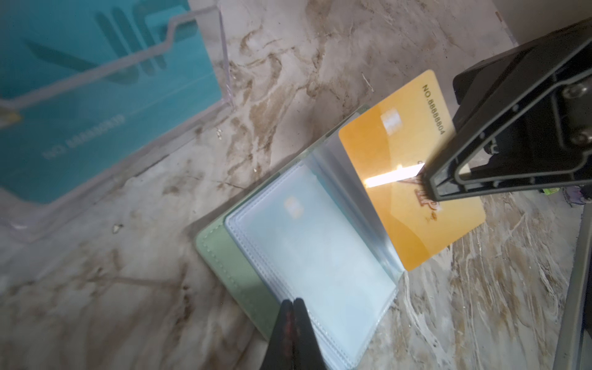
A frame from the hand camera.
1. Is the golden yellow card at (413, 192) leftward or rightward of the gripper? Return JSON.
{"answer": "right"}
2. Tell me the up/down offset of the golden yellow card at (413, 192) relative to the end effector's line of sight in the wrist image. Report lengths in mm. Return JSON. Positive means down.
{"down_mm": -39}
3. How far above or below the gripper's pointing line is the open card holder at (224, 256) in the wrist camera image, in mm? Return JSON. Positive means down.
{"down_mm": -19}
4. Checking: how far is the golden yellow card at (413, 192) from my camera right now, in mm? Return JSON.
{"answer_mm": 110}
5. How far left/right must the TCP travel to sit in line with the open card holder at (224, 256), in mm? Return JSON. Positive means right.
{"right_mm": -31}
